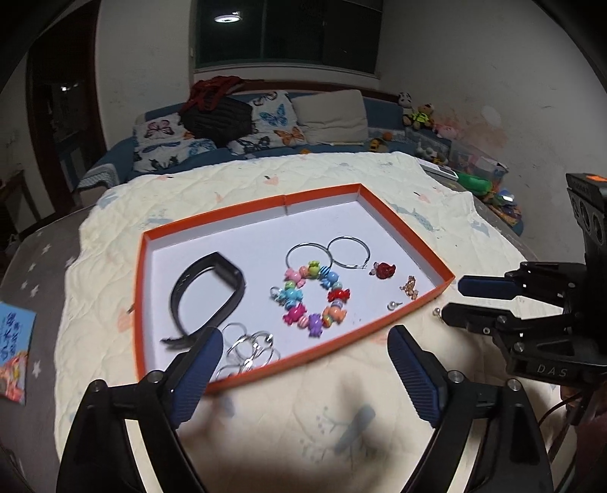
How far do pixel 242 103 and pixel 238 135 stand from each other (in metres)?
0.257

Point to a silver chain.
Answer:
(250, 347)

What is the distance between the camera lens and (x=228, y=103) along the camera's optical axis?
1.239m

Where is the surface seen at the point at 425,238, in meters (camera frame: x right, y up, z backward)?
(0.168, 0.033, -0.288)

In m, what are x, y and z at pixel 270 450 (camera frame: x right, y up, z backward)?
(-0.023, -0.130, -0.122)

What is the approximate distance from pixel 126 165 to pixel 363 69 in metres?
2.767

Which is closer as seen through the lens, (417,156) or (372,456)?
(372,456)

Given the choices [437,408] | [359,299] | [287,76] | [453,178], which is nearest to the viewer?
[437,408]

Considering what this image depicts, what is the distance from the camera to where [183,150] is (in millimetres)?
1229

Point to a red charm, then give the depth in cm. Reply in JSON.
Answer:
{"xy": [384, 270], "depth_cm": 23.3}

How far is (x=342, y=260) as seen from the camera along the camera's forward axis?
24.7cm

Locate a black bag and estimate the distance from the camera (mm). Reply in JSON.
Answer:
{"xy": [216, 118], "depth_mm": 1239}

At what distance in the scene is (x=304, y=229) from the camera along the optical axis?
10.93 inches

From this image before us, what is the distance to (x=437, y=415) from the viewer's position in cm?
5.5

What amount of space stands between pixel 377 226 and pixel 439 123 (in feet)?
7.144

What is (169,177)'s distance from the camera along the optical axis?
0.349 m

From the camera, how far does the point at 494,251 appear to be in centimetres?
28.8

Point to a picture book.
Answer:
(15, 349)

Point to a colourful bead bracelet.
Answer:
(314, 296)

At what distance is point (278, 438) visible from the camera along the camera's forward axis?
0.129 metres

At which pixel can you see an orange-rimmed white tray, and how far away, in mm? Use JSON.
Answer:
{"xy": [250, 207], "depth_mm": 271}

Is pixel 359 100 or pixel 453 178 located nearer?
pixel 453 178

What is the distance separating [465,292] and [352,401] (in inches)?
5.07
